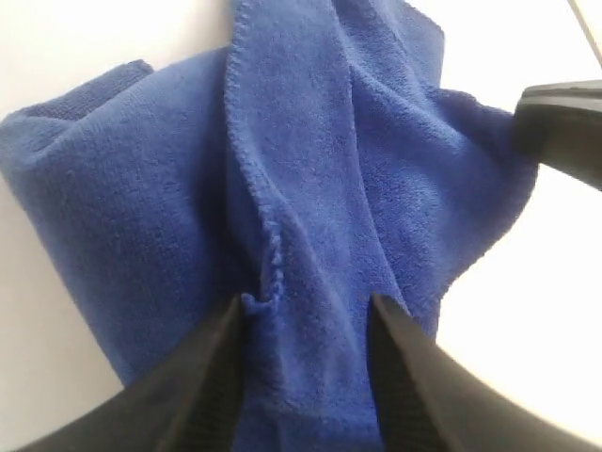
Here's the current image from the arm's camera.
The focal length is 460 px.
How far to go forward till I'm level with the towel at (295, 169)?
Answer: 52 millimeters forward.
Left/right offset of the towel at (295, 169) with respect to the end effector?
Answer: Best guess: 3 millimeters left.
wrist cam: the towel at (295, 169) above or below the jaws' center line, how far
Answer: It's 28 millimeters up.
